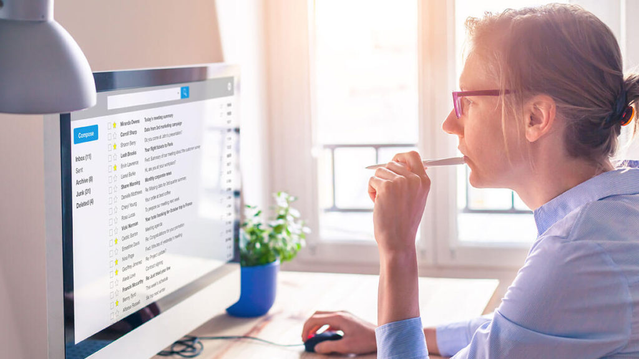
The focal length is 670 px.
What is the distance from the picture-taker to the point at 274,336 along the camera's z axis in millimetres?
1460

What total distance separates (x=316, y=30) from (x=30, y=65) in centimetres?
211

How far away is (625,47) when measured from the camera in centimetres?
239

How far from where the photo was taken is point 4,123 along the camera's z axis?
1.11m

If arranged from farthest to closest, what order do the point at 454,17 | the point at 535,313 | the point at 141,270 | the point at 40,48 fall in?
the point at 454,17 > the point at 141,270 > the point at 535,313 > the point at 40,48

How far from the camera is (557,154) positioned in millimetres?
1015

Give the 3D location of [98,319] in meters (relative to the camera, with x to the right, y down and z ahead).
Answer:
(-0.34, 0.22, 1.03)

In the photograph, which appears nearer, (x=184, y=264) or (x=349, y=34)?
(x=184, y=264)

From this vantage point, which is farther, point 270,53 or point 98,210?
point 270,53

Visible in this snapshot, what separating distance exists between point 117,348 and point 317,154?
5.68ft

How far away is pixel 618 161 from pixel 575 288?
36 cm

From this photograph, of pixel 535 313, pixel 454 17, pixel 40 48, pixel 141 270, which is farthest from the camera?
pixel 454 17

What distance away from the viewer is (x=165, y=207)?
46.8 inches

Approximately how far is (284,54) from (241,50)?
1.07ft

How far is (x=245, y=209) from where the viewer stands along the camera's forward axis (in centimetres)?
221

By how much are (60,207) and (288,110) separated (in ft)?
6.10

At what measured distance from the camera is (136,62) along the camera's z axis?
5.05 ft

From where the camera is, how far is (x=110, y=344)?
1.06 metres

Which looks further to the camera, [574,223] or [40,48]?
[574,223]

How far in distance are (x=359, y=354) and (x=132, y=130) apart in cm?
64

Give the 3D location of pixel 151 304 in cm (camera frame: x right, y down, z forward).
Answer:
(-30, 22, 118)

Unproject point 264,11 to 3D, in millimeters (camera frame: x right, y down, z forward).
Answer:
(-220, -677, 2693)

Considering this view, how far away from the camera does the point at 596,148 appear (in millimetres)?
1009
